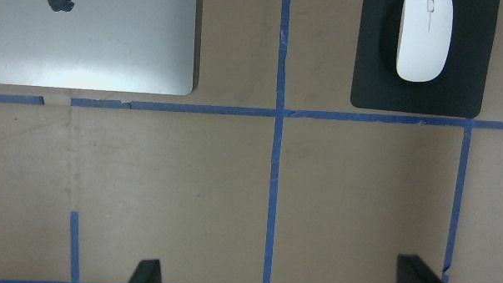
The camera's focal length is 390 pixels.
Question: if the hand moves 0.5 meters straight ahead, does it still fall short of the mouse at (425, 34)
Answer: nope

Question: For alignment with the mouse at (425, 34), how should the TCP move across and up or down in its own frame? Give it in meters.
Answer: 0.187 meters to the right and 0.129 meters up

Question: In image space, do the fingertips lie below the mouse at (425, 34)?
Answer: yep

